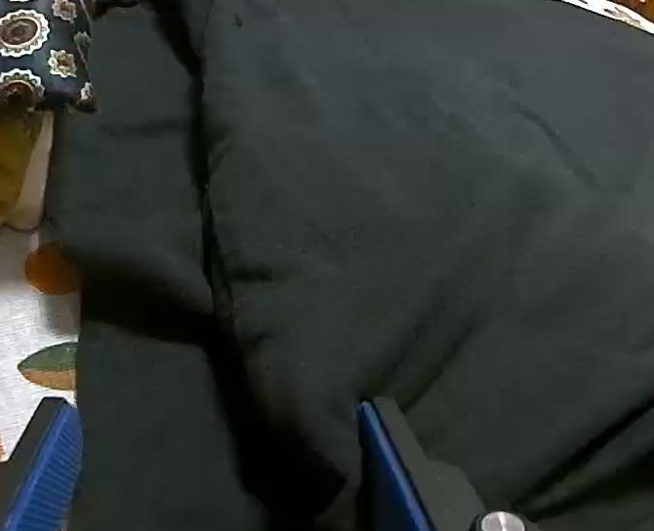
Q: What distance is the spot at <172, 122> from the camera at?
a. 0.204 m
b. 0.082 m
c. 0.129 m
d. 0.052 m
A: a
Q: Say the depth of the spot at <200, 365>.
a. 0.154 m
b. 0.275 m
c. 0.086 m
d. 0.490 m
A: a
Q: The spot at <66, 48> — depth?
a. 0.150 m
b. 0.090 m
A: a
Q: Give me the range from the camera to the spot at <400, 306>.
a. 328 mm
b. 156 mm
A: b
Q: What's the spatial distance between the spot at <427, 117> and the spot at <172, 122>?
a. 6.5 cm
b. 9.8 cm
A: b
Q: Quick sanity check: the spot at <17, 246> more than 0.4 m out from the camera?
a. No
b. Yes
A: a
